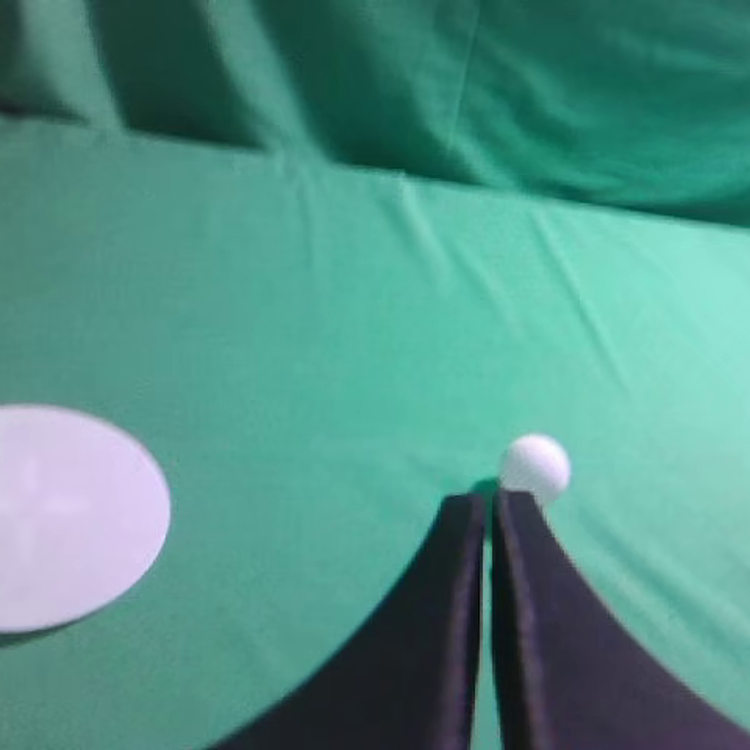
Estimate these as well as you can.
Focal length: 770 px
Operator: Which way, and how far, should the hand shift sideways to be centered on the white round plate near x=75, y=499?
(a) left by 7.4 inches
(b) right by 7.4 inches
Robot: a
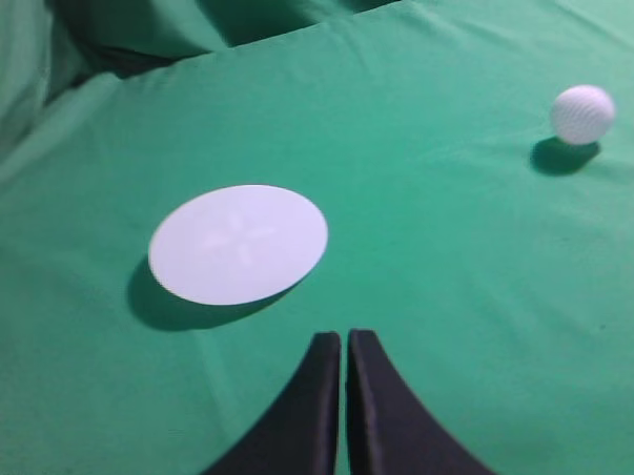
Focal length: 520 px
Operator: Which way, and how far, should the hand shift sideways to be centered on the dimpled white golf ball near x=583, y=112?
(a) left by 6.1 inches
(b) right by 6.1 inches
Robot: b
